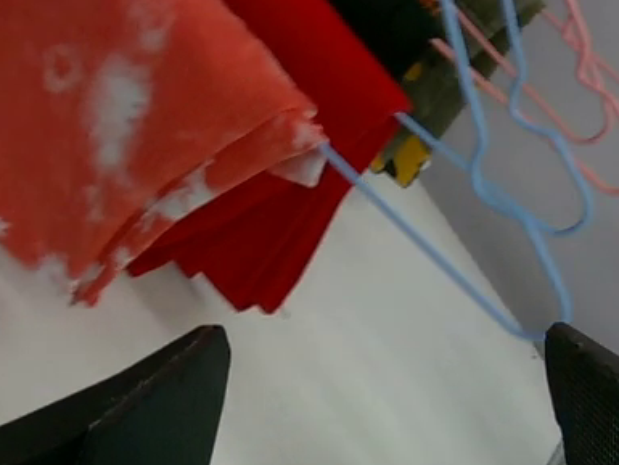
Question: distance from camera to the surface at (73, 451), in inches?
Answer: 3

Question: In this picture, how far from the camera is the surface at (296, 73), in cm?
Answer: 34

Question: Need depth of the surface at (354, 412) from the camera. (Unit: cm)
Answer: 59

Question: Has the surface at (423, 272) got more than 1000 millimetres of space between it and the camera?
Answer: No.

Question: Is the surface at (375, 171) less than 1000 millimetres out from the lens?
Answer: Yes.

